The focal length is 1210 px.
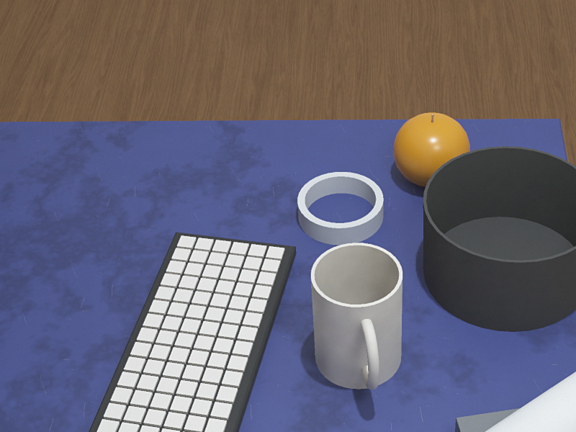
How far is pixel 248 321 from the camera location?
1.170 m

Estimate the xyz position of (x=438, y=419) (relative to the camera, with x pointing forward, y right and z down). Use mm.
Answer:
(1091, 136, 183)

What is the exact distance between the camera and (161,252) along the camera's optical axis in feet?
4.182

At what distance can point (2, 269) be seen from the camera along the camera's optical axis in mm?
1267

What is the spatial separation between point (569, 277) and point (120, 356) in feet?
1.421

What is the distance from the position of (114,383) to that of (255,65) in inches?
71.99

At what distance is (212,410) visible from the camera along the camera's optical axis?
3.591 feet

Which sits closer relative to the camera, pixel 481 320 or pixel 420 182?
pixel 481 320

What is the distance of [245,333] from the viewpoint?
1159 mm

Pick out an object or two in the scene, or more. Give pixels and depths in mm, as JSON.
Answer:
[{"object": "mug", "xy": [357, 326], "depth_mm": 1066}]

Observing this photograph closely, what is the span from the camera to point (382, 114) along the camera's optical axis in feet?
8.885

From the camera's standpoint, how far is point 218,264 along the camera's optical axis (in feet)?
4.043

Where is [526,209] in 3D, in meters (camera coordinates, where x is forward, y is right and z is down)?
(1.269, 0.250, -0.006)

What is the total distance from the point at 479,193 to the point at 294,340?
256 mm

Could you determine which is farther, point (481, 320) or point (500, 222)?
point (500, 222)

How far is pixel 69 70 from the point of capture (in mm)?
2901

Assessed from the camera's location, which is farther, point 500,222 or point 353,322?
point 500,222

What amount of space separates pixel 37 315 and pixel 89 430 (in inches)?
6.84
